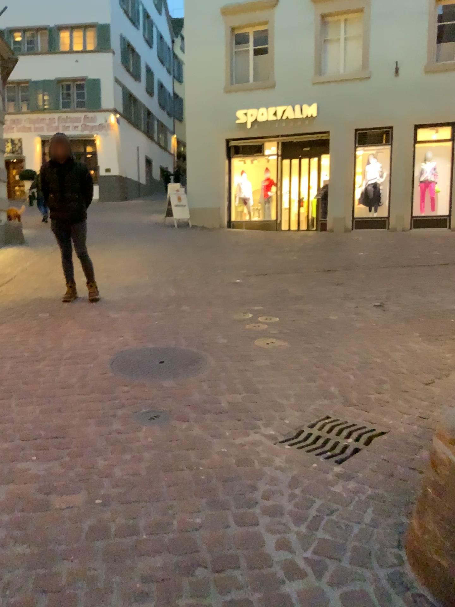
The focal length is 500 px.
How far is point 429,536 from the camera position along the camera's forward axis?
1.50m

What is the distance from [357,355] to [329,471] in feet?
5.40

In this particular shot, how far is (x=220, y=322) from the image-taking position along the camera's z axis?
14.9ft

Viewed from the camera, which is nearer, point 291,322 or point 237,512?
point 237,512

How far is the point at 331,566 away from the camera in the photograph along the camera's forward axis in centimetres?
161

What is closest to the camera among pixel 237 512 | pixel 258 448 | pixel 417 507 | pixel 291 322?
pixel 417 507

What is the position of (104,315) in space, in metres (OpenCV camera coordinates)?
(-1.14, 0.17, 4.72)

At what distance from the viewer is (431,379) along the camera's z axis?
10.6 feet

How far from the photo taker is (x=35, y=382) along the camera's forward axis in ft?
10.3

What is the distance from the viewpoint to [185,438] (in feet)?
8.11

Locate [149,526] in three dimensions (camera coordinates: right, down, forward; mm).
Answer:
(-272, 808, 1776)

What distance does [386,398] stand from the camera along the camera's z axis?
9.75ft

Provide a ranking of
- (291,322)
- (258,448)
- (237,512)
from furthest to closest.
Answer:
(291,322)
(258,448)
(237,512)

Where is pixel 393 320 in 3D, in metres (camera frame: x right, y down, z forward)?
(1.55, 0.22, 4.70)

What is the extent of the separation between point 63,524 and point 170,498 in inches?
15.7

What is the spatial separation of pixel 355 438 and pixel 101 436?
1252mm

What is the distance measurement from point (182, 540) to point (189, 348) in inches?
85.6

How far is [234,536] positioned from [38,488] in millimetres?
827

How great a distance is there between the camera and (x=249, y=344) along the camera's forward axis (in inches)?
156

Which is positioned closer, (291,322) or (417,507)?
(417,507)

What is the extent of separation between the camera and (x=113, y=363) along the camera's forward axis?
351cm

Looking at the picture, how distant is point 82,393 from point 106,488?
1.06 m
